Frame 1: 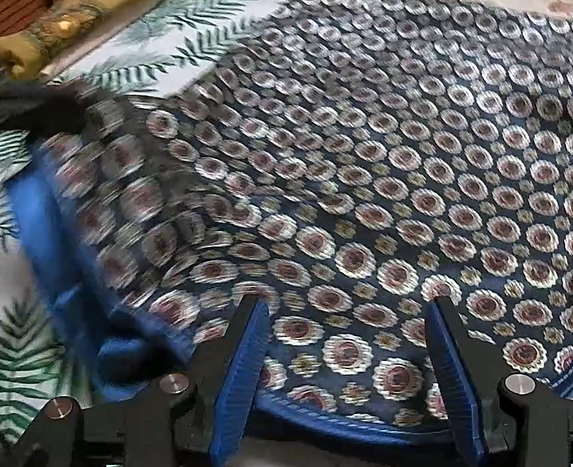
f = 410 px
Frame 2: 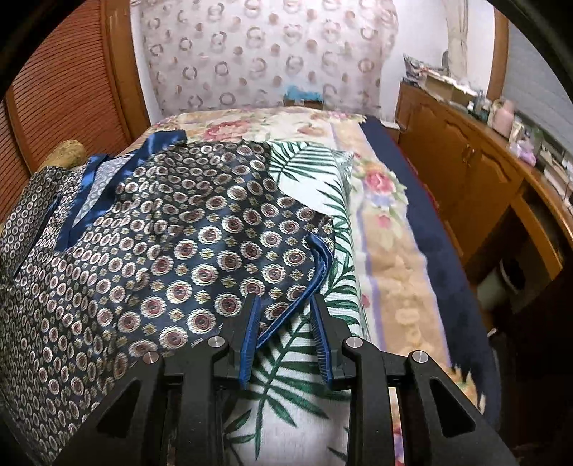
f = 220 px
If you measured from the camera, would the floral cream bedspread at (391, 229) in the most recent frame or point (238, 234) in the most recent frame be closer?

point (238, 234) in the most recent frame

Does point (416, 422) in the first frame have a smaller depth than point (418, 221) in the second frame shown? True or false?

true

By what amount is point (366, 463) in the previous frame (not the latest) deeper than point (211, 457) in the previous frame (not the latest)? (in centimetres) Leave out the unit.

6.6

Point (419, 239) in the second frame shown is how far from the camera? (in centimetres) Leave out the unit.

56.0

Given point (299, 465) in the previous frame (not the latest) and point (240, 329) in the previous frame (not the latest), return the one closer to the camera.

point (240, 329) in the previous frame (not the latest)

